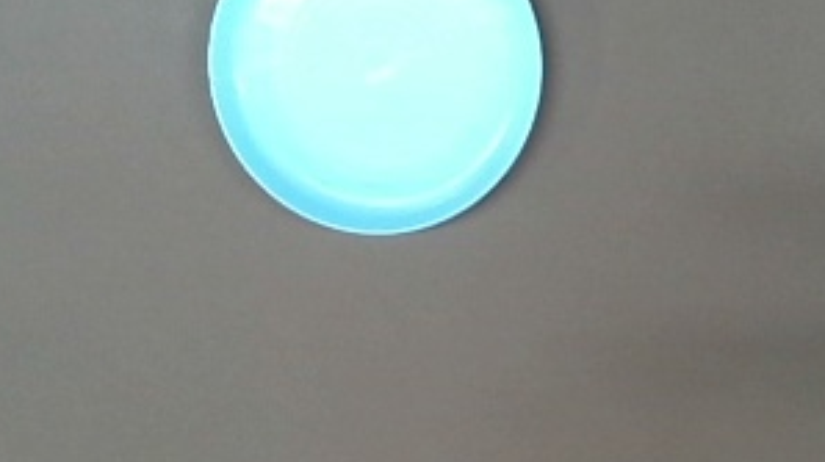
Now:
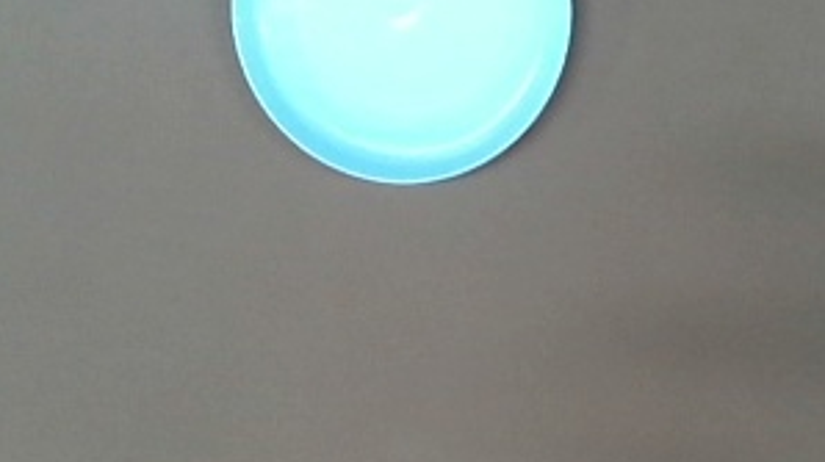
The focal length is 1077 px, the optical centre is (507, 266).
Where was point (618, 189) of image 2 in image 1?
[594, 234]
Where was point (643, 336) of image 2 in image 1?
[623, 379]
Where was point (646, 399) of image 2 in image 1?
[628, 443]
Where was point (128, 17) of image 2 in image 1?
[108, 77]
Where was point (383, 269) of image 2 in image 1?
[363, 319]
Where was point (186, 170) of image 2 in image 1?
[167, 224]
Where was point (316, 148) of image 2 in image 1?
[295, 200]
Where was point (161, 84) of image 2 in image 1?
[142, 141]
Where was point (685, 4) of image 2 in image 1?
[654, 51]
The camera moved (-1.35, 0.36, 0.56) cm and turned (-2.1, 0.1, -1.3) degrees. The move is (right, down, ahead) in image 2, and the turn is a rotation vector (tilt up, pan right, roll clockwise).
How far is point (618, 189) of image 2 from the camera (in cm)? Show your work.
Same point in image 1: (594, 234)
Lens distortion: small
Corrected for the turn = (594, 234) rotated by (2.1, -0.1, 1.3) degrees = (593, 196)
Shift in x = 593 - 618 = -25 px
Pixels from centre = 593 - 507 = 86 px
Depth = (focal length * move right - pixels from centre * move ahead) / shift = (1077 * (-1.35) - 86 * 0.56) / (-25) = (-1453.95 - 48.16) / (-25) = -1502.11 / (-25) = 60.1 cm
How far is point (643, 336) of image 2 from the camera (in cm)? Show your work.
Same point in image 1: (623, 379)
Lens distortion: small
Corrected for the turn = (623, 379) rotated by (2.1, -0.1, 1.3) degrees = (619, 342)
Shift in x = 619 - 643 = -24 px
Pixels from centre = 619 - 507 = 112 px
Depth = (focal length * move right - pixels from centre * move ahead) / shift = (1077 * (-1.35) - 112 * 0.56) / (-24) = (-1453.95 - 62.72) / (-24) = -1516.67 / (-24) = 63.2 cm
